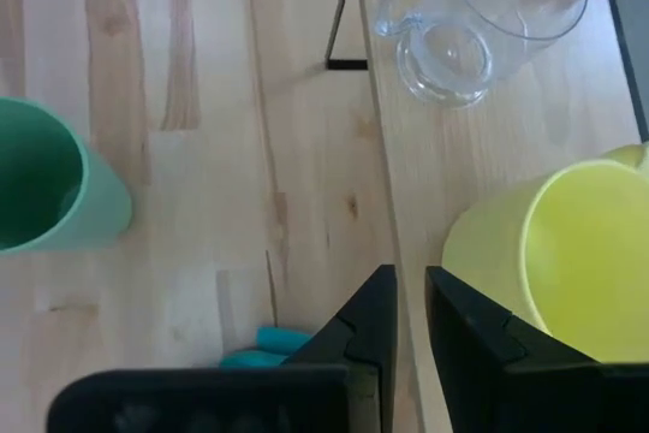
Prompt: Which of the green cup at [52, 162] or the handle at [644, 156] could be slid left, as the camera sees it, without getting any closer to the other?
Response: the green cup

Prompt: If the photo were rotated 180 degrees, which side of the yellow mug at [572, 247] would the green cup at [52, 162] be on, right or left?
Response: right

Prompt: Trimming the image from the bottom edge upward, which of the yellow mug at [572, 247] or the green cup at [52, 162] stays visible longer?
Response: the green cup

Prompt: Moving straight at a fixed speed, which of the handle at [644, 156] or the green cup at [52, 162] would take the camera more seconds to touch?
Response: the green cup

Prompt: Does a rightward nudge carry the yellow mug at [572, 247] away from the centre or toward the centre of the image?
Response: away from the centre

